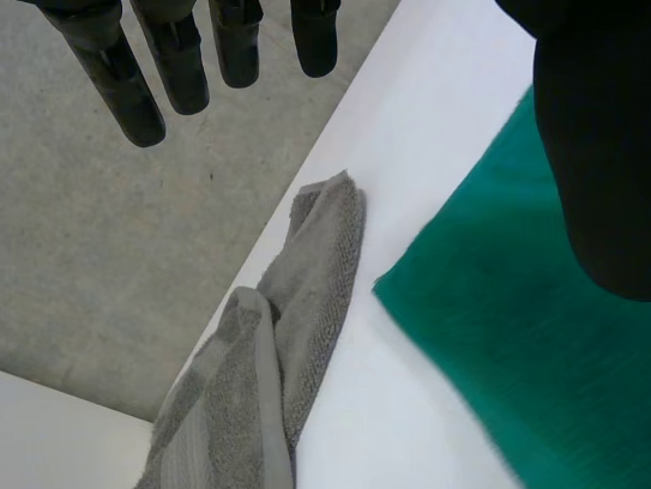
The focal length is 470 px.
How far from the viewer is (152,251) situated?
0.64 meters

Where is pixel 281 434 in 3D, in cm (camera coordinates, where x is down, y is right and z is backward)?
(12.2, -2.8, -29.9)

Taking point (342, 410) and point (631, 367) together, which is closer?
point (631, 367)

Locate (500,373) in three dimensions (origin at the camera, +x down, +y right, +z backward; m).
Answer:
(0.053, 0.072, -0.193)

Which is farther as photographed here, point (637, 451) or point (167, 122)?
point (167, 122)

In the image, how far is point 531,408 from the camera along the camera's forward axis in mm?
173

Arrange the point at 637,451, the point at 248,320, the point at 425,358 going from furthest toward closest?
the point at 248,320 > the point at 425,358 > the point at 637,451

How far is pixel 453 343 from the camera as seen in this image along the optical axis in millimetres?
224

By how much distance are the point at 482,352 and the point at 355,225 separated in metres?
0.18

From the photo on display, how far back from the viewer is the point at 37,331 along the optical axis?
2.041 feet

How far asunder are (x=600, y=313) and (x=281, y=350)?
0.22 metres

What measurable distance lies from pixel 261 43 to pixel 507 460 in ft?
1.92

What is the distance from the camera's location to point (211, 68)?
1.994 ft

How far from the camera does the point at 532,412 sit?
17.2 centimetres

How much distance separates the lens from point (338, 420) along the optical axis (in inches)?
10.83

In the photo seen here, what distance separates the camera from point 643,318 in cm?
15.7

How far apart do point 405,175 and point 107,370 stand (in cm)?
52.9

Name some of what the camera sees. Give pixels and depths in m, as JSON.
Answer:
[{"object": "green towel", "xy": [568, 368], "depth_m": 0.170}]
